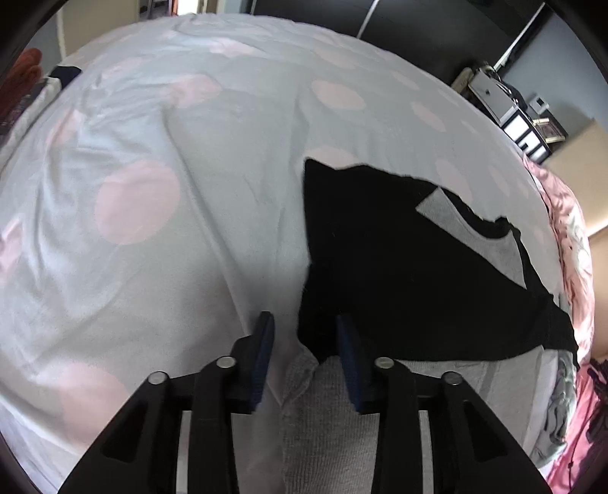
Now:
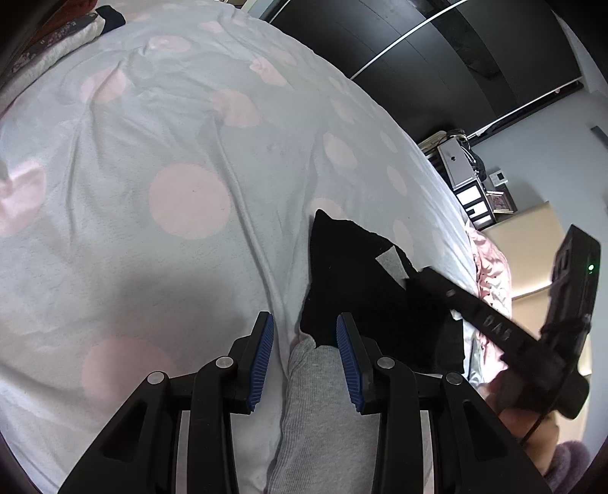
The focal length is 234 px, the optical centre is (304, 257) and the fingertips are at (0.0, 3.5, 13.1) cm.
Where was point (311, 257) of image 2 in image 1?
[307, 226]
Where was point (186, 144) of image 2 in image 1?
[132, 144]
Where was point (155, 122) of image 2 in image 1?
[103, 138]
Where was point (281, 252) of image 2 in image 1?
[257, 227]
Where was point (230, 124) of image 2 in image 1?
[183, 106]
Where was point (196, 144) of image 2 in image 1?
[142, 140]
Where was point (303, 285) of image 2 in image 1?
[299, 269]
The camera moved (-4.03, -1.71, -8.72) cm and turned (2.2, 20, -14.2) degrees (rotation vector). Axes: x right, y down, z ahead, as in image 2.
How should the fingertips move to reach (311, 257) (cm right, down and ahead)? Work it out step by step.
Match in image 1: (307, 226)
Lens distortion: small
Corrected for the turn = (307, 226) rotated by (-2.2, -20, 14.2) degrees = (230, 225)
Parallax in x = 230 − 311 = -81 px
Pixels from centre = 230 − 304 = -74 px
Depth = (focal length × move right − pixels from centre × move ahead) / parallax = (234 × (-4.03) − (-74) × (-8.72)) / (-81) = (-943.02 − 645.28) / (-81) = -1588.3 / (-81) = 19.6 cm
Right of the camera = (x − centre x) × depth / focal length = (311 − 304) × 19.6 / 234 = 0.6 cm
Down from the camera = (y − centre y) × depth / focal length = (257 − 257) × 19.6 / 234 = 0.0 cm
From the fingertips = (right, down, depth) − fingertips = (0.6, 0.0, 19.6) − (0.0, 3.5, 13.1) = (0.6, -3.5, 6.5) cm
Between the fingers? no
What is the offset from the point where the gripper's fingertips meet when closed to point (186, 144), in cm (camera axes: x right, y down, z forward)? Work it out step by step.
Match in image 1: (132, 144)
Lens distortion: too large to triangulate
Estimated depth ≈ 17.2 cm
Right of the camera ≈ -10.5 cm
Down from the camera ≈ -10.1 cm
From the fingertips = (right, down, depth) − fingertips = (-10.5, -10.1, 17.2) − (0.0, 3.5, 13.1) = (-10.5, -13.6, 4.1) cm
Between the fingers? no
